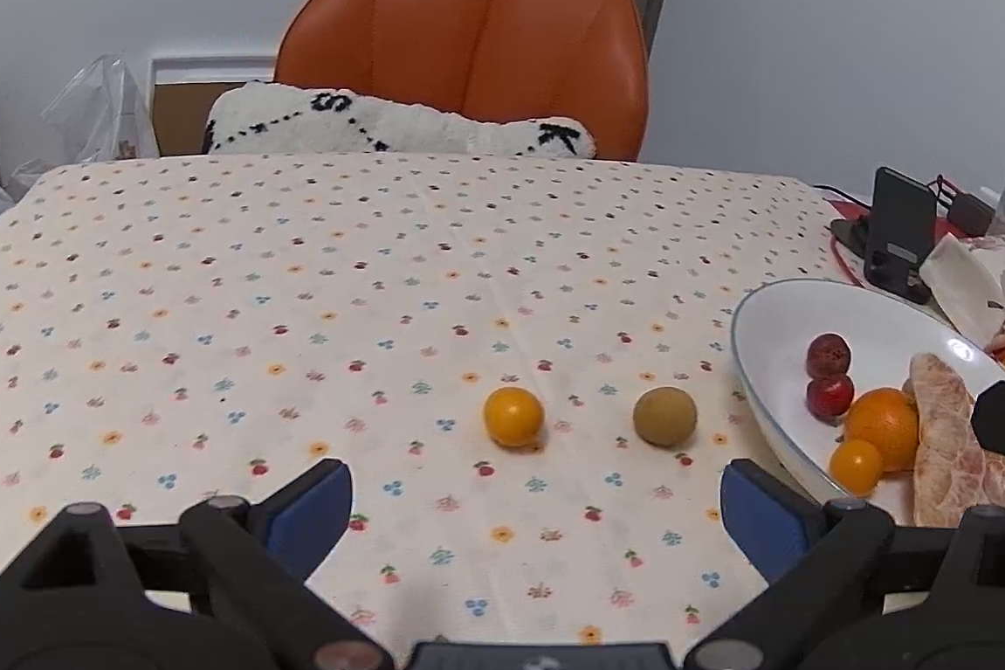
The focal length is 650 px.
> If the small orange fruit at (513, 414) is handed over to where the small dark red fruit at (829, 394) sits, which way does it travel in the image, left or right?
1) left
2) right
2
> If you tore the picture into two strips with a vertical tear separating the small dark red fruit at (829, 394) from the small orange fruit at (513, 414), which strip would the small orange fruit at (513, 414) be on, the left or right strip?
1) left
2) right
1
